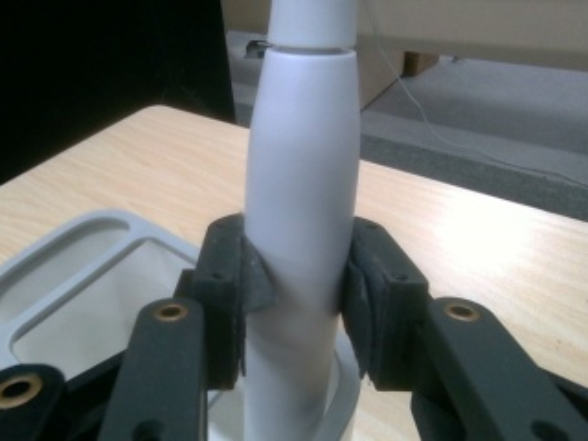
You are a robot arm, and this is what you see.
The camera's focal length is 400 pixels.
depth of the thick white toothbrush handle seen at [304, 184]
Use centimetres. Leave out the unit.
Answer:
8.2
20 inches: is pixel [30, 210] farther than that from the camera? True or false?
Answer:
false
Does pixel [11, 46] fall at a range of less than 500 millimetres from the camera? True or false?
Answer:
false
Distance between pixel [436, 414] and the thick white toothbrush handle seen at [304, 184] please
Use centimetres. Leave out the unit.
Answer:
4.8
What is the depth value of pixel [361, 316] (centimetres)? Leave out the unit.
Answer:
8.5
